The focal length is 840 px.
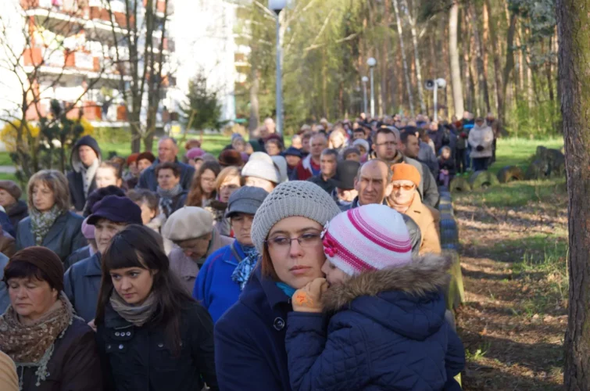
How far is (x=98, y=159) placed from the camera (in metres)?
10.3

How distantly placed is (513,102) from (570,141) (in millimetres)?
41407

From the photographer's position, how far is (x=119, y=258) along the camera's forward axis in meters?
4.16

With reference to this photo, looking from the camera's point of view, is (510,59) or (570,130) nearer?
(570,130)

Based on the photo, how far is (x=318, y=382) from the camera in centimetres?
246

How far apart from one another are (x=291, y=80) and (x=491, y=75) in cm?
2386

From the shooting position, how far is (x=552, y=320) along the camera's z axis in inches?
297

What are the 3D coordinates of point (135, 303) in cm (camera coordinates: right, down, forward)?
(-78, 53, 411)

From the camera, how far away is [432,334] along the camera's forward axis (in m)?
2.59

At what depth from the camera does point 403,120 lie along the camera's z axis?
2755cm

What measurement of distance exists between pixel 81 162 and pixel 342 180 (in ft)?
11.9

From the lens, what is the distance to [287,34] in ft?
153

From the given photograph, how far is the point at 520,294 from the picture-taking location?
8.73 meters

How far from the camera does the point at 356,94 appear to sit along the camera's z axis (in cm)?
7562

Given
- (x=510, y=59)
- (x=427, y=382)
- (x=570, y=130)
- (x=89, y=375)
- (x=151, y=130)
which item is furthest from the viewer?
(x=510, y=59)

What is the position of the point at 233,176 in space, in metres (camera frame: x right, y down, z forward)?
(-0.56, -0.17, 7.58)

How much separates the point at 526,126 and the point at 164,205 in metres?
33.6

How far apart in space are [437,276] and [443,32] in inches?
2299

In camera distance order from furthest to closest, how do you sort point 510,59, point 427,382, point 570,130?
1. point 510,59
2. point 570,130
3. point 427,382

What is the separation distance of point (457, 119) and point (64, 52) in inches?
967

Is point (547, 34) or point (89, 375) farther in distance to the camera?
point (547, 34)

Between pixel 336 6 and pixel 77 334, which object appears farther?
pixel 336 6

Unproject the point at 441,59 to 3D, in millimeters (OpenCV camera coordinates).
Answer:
(12189, -11309, 69750)
